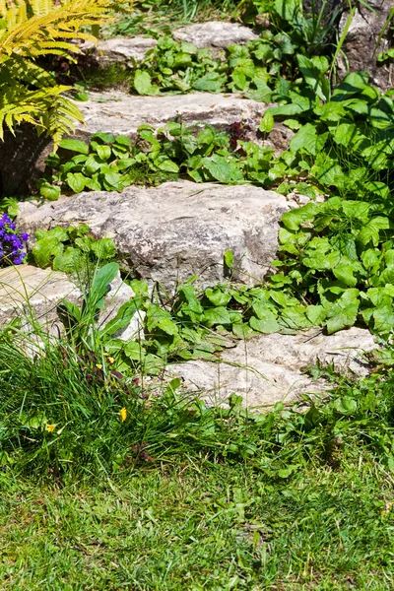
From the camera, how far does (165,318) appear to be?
402cm

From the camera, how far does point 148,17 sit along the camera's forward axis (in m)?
6.57

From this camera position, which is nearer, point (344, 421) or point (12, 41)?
point (344, 421)

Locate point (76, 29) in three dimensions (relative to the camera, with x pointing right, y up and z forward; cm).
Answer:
(-74, 164, 443)

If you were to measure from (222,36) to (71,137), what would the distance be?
186cm

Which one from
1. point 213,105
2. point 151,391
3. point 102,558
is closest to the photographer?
point 102,558

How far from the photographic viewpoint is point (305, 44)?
5.87 meters

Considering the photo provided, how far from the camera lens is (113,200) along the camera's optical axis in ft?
15.5

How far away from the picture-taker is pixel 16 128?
4965 mm

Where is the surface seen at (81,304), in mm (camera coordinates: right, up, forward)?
(-650, -53, 4039)

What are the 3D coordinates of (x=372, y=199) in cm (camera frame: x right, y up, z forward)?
(116, 64, 477)

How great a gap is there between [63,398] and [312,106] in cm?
319

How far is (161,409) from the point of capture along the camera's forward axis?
11.4ft

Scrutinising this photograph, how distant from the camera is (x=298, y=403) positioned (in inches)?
142

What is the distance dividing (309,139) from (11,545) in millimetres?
3453

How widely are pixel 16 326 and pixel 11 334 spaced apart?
6 centimetres

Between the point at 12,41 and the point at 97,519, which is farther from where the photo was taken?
the point at 12,41

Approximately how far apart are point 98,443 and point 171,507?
442mm

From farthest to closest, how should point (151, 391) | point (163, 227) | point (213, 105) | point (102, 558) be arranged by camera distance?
point (213, 105)
point (163, 227)
point (151, 391)
point (102, 558)

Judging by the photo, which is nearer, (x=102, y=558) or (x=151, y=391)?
(x=102, y=558)

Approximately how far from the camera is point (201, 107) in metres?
5.38

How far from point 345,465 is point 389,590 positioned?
0.64 meters

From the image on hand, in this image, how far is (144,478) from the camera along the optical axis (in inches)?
131
